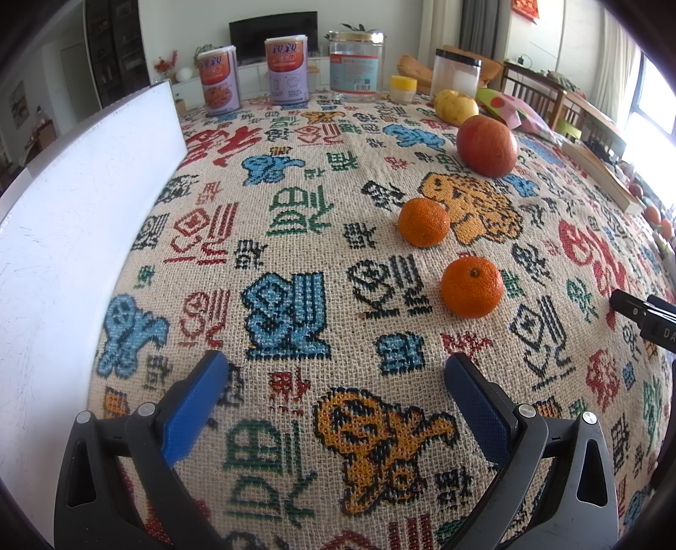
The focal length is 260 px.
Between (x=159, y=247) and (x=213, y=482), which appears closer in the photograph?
(x=213, y=482)

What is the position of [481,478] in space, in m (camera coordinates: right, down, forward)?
(0.064, 0.087, 0.076)

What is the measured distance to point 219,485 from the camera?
0.077 meters

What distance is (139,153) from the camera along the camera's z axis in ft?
0.507

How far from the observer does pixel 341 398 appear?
10.3 centimetres

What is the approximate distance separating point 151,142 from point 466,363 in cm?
28.3

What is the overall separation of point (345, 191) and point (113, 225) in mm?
177

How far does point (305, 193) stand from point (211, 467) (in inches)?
7.26

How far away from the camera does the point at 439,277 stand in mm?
143

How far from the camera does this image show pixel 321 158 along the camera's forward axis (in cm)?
22.4

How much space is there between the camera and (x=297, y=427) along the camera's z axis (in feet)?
0.313

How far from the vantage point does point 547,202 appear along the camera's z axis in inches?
7.29

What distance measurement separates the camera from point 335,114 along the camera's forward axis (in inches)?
11.95

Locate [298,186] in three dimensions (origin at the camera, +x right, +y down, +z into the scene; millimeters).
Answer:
(-28, -73, 194)

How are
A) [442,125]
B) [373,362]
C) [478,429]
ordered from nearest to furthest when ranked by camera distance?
[478,429], [373,362], [442,125]

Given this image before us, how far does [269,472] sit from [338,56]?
0.472 metres

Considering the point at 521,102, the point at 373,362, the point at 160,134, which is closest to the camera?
the point at 373,362

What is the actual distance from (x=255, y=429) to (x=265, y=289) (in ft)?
0.238

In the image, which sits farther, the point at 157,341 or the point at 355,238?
the point at 355,238

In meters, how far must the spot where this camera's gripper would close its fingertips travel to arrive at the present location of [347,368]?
0.021

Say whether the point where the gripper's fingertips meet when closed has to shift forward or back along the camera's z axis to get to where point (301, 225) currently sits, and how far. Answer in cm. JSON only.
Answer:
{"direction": "forward", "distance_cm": 3.7}

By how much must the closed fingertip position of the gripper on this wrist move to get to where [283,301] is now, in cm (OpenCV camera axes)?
(-2.6, -2.4, 0.2)

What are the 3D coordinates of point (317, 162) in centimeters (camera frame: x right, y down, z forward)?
(-1.5, -10.5, 21.8)

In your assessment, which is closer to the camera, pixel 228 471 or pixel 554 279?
pixel 228 471

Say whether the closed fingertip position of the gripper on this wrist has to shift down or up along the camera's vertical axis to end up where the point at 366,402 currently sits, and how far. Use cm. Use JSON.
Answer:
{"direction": "down", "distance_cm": 1.8}

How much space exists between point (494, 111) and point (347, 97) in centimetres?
27.6

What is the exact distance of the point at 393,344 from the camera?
11.8cm
